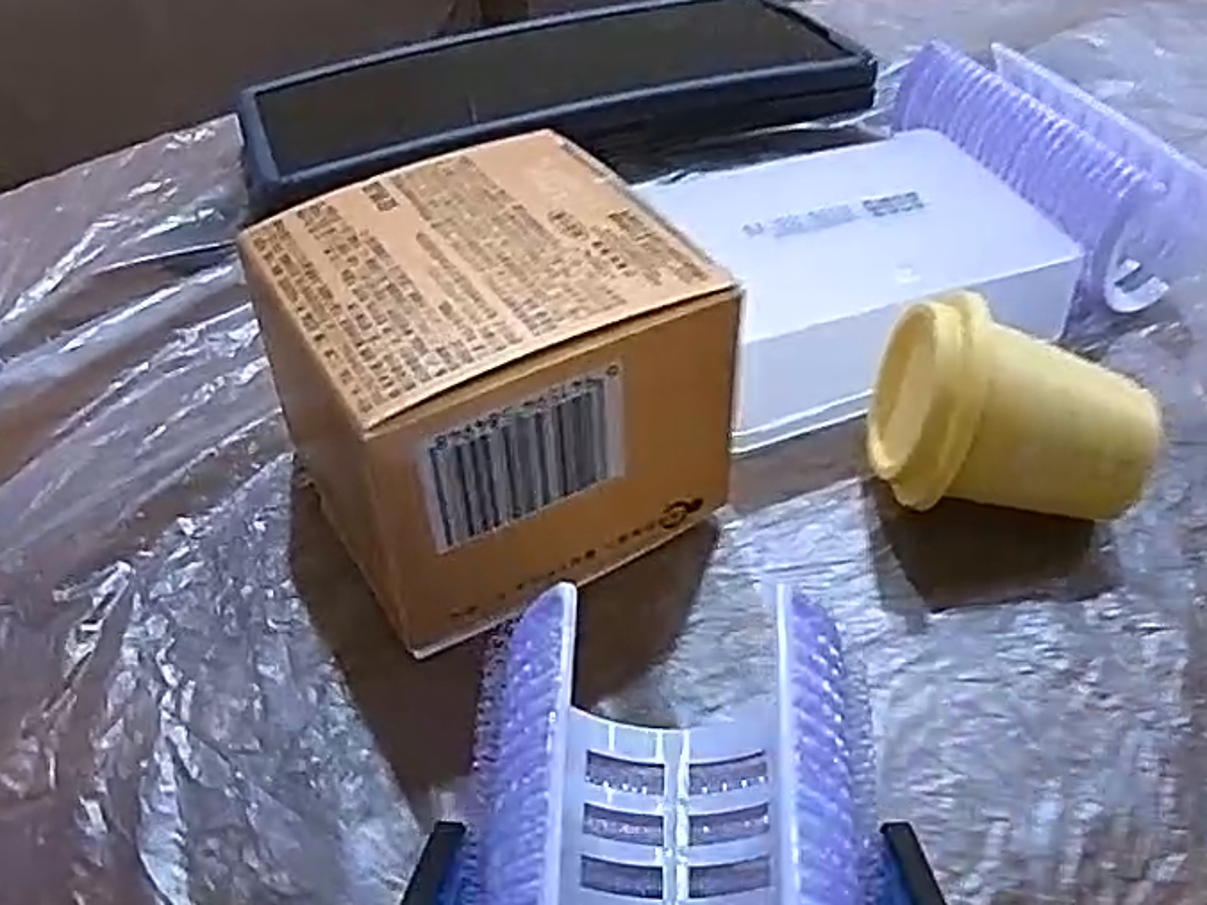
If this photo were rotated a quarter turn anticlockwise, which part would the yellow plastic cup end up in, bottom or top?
Top.
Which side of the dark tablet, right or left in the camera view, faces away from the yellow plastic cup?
Left.
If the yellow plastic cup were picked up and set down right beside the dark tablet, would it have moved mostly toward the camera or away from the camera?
Away from the camera.
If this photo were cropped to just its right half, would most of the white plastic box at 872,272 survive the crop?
Yes.
